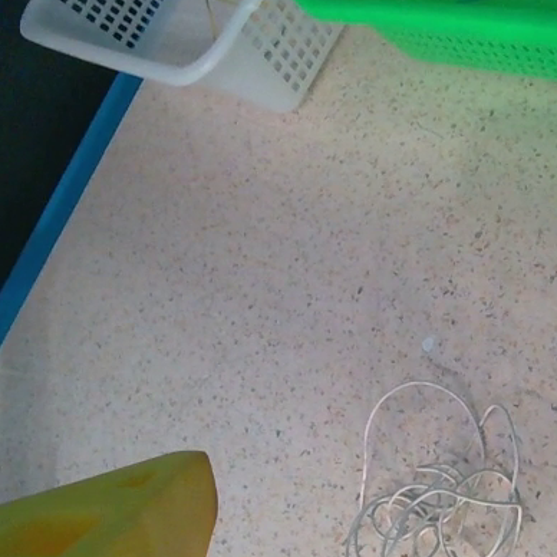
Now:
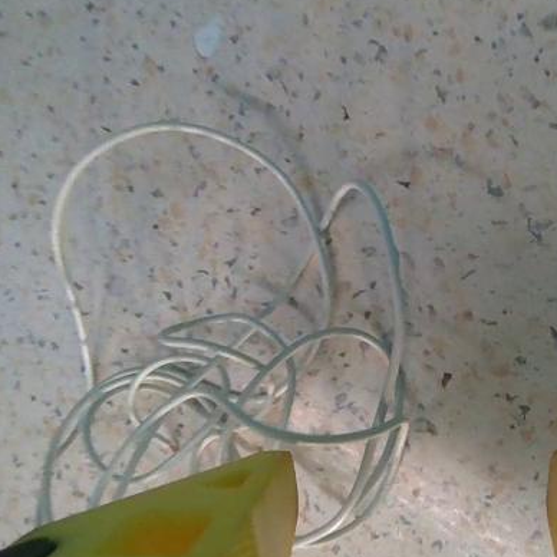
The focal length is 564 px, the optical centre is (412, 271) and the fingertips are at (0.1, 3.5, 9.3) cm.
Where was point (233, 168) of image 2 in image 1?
[438, 399]
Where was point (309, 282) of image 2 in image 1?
[474, 450]
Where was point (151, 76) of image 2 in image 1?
[400, 359]
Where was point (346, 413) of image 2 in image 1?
[491, 514]
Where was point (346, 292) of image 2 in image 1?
[491, 454]
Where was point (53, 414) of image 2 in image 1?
[338, 524]
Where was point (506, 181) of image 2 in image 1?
out of view
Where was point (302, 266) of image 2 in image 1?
[471, 443]
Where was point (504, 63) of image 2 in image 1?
[555, 356]
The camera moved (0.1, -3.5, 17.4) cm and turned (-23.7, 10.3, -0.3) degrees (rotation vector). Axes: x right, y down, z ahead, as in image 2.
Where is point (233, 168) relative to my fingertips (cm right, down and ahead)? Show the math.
Same point in image 1: (438, 399)
Lens distortion: small
Corrected for the turn = (438, 399) rotated by (23.7, -10.3, 0.3) degrees = (335, 162)
Parallax in x = 335 - 233 = 102 px
Pixels from centre = 335 - 412 = -77 px
Depth = (focal length · move right - pixels from centre · move ahead) / parallax = (564 · 0.1 - (-77) · 17.4) / 102 = (56.4 - (-1339.8)) / 102 = 1396.2 / 102 = 13.7 cm
Right of the camera = (x - centre x) · depth / focal length = (233 - 412) · 13.7 / 564 = -4.3 cm
Down from the camera = (y - centre y) · depth / focal length = (168 - 271) · 13.7 / 564 = -2.5 cm
Offset = (right, down, depth) - fingertips = (-4.3, -2.5, 13.7) - (0.1, 3.5, 9.3) = (-4.4, -6.0, 4.4) cm
If I closed now, would that point be between the fingertips? no
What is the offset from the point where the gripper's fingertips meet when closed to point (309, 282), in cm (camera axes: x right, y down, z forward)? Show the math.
Same point in image 1: (474, 450)
Lens distortion: small
Corrected for the turn = (474, 450) rotated by (23.7, -10.3, 0.3) degrees = (370, 210)
Parallax in y = 210 - 282 = -72 px
Pixels from centre = 210 - 271 = -61 px
Depth = (focal length · move down - pixels from centre · move ahead) / parallax = (564 · (-3.5) - (-61) · 17.4) / (-72) = (-1974 - (-1061.4)) / (-72) = -912.6 / (-72) = 12.7 cm
Right of the camera = (x - centre x) · depth / focal length = (309 - 412) · 12.7 / 564 = -2.3 cm
Down from the camera = (y - centre y) · depth / focal length = (282 - 271) · 12.7 / 564 = 0.2 cm
Offset = (right, down, depth) - fingertips = (-2.3, 0.2, 12.7) - (0.1, 3.5, 9.3) = (-2.4, -3.3, 3.4) cm
If I closed now, would that point be between the fingertips? no
